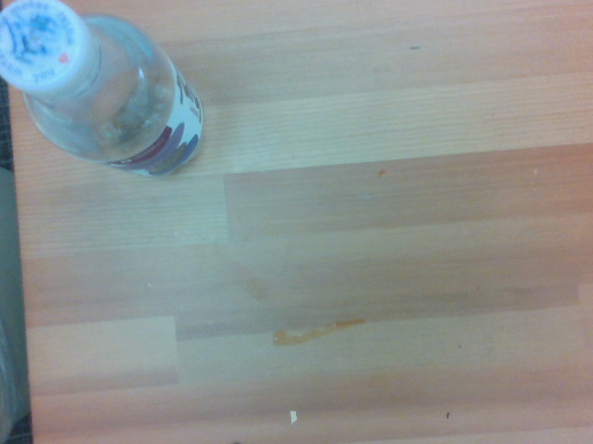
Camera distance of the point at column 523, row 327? Close to 387 millimetres.
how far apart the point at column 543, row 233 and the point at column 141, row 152 Looks like 225 millimetres.
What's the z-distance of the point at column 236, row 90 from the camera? I'd estimate 389 millimetres.
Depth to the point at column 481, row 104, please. It's roughly 390 millimetres from the lens.
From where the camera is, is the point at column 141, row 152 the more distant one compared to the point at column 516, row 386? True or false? false
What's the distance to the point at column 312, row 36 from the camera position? About 390 millimetres from the camera.
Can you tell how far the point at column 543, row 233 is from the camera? The point at column 543, row 233 sits about 389 millimetres away.
